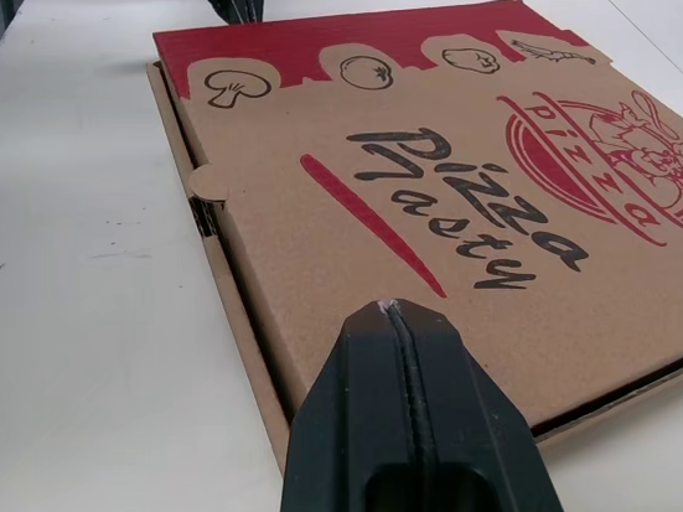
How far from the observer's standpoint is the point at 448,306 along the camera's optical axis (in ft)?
0.37

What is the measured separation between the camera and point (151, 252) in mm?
187

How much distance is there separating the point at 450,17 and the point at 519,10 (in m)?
0.04

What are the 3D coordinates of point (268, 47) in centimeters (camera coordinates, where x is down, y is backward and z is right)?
(-7.6, -17.9, -2.7)

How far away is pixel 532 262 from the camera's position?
127 mm

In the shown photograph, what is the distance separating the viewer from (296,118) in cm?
15.4

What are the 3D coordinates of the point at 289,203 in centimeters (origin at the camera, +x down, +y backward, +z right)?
(-1.4, -13.0, -1.4)

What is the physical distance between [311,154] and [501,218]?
5.8 centimetres

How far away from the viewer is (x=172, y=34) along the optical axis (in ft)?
0.60

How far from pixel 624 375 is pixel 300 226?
0.275ft

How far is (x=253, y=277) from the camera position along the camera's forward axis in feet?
0.38

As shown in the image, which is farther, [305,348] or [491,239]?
[491,239]

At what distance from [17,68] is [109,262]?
169 mm

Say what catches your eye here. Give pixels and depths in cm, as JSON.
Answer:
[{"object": "box", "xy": [450, 217], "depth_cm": 13.4}]

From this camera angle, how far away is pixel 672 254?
0.14 meters

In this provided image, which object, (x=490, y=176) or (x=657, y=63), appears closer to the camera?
(x=490, y=176)

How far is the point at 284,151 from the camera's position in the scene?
5.65 inches
